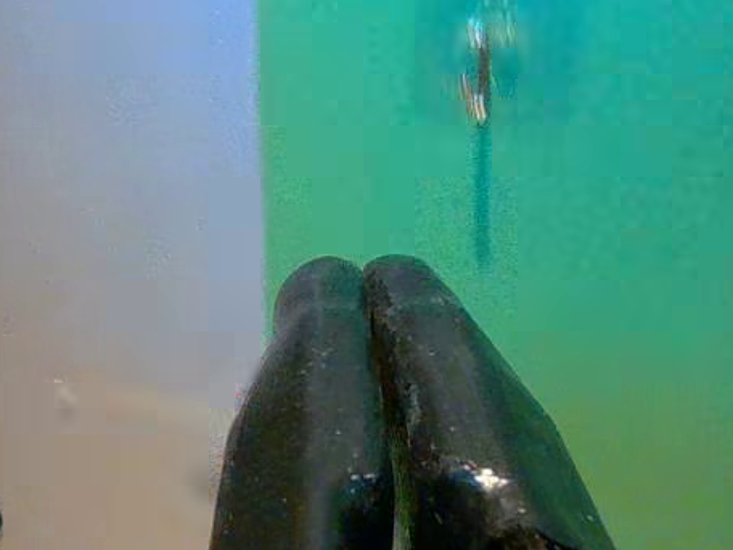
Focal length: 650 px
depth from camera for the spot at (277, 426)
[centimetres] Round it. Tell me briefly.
6 cm or so.
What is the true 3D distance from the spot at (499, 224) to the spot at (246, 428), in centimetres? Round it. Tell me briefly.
Looks like 15 cm.
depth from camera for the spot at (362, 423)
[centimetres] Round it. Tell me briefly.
Estimated at 6 cm.
